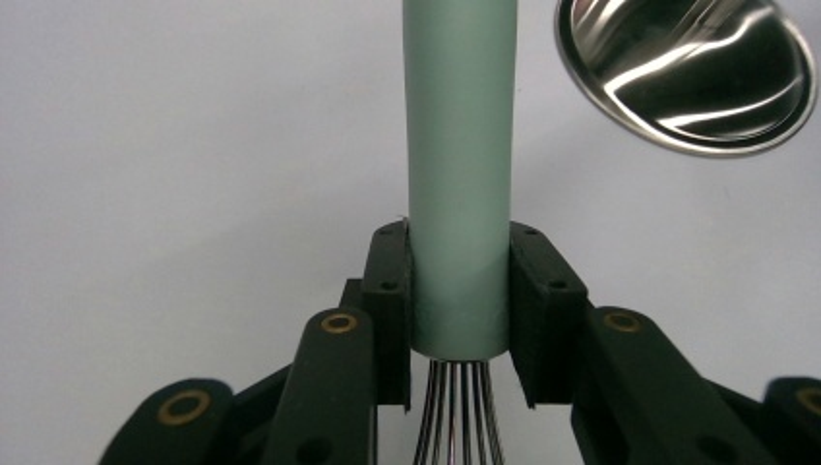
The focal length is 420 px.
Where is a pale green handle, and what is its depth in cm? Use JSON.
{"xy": [459, 31], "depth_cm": 7.6}
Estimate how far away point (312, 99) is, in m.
0.208
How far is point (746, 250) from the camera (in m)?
0.192
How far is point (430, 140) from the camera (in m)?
0.082
